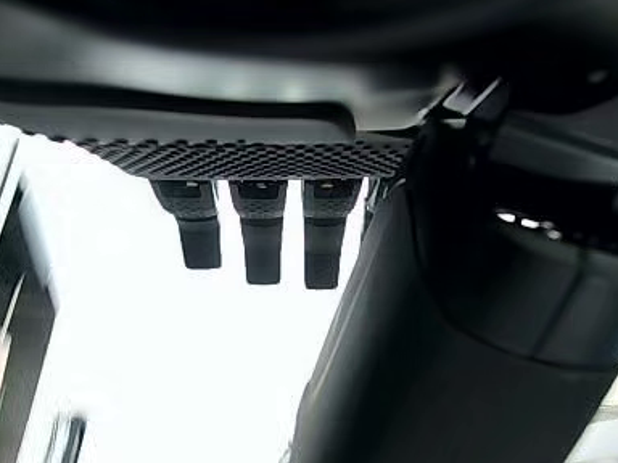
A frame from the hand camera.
Taking depth into account, the spot at pixel (145, 89) and the spot at pixel (208, 224) are 9 cm apart.
The camera is separated from the spot at pixel (208, 224) by 15 cm.
The depth of the spot at pixel (335, 108) is 7 cm.
A string stretched from the spot at pixel (335, 108) to the spot at pixel (517, 312) would measure 4 cm.
The distance between the lens and the spot at pixel (123, 94) is 6 cm.
